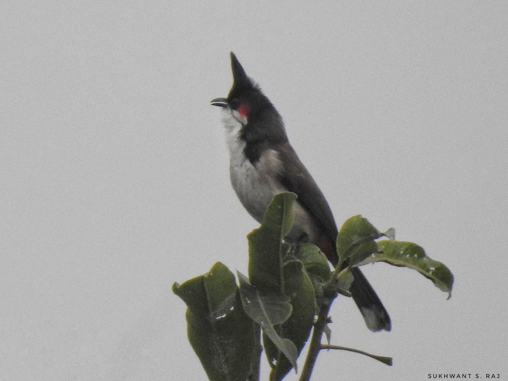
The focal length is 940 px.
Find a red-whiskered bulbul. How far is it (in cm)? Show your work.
Location: (282, 173)
Edges: (231, 53), (379, 330)
Size in pixels = √((379 - 231)² + (330 - 53)²) = 314 px
Actual size ≈ 19.7 cm
Distance from the camera = focal length × actual size / size in pixels = 940 × 19.7 / 314 = 59.0 cm
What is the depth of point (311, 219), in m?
0.576
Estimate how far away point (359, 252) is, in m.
0.357
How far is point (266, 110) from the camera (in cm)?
62.9
